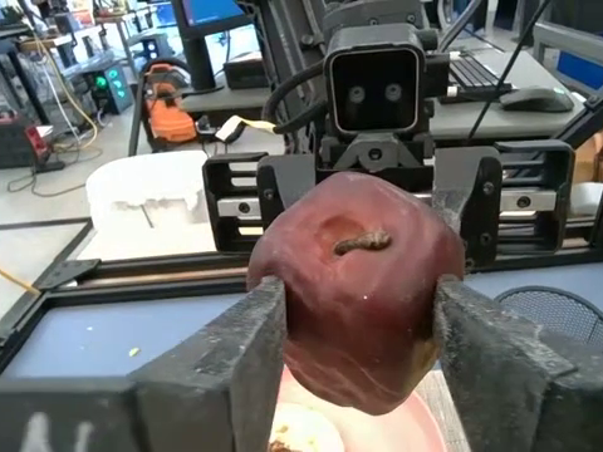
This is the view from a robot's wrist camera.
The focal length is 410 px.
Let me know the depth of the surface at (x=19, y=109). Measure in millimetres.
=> roughly 3536mm
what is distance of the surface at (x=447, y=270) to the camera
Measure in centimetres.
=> roughly 10.8cm
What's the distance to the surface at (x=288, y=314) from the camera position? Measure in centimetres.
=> roughly 10.8cm
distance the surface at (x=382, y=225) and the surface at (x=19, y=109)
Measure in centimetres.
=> roughly 428.7cm
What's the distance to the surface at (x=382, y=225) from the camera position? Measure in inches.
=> roughly 4.2in
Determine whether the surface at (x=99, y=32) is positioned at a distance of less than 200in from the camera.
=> yes
